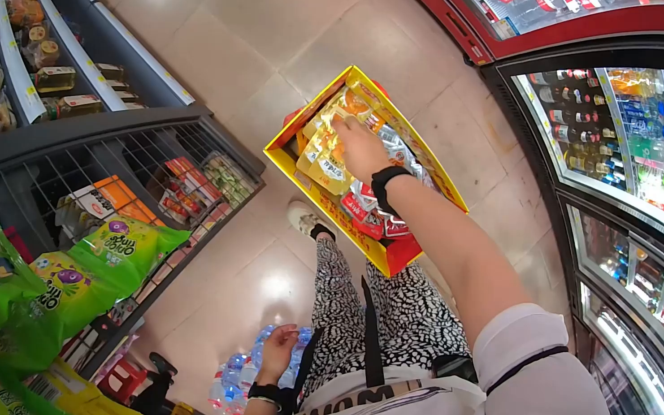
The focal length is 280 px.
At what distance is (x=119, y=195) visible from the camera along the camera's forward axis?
0.36m

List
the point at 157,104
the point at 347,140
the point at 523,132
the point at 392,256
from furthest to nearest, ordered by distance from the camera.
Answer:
the point at 523,132
the point at 157,104
the point at 392,256
the point at 347,140

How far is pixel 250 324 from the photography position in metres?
1.37

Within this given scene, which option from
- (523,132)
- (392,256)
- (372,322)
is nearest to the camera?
(372,322)

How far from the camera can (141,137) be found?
0.51 m

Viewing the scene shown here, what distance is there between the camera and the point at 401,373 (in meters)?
0.31

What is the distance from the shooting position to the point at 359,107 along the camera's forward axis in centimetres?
53.8

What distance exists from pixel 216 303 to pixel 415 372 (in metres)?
1.26

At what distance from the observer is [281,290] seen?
1.28 meters

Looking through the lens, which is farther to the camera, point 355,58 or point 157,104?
point 355,58

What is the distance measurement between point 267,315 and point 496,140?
140.8 cm

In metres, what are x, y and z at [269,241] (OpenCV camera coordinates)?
(-0.275, 0.150, 1.186)

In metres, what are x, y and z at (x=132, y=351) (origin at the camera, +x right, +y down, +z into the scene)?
(-1.450, 1.087, 1.433)

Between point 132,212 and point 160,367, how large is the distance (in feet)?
6.00

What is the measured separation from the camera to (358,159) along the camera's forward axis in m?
0.43

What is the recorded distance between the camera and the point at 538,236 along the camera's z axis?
116.3 centimetres

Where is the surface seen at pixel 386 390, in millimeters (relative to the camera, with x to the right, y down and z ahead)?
(67, 207, 259)

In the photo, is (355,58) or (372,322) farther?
(355,58)

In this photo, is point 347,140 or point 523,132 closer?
point 347,140

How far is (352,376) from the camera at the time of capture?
33.9 cm

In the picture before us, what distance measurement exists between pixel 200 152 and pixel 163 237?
53.8cm

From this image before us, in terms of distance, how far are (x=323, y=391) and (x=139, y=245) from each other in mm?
323

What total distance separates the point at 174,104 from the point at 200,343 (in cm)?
138.9
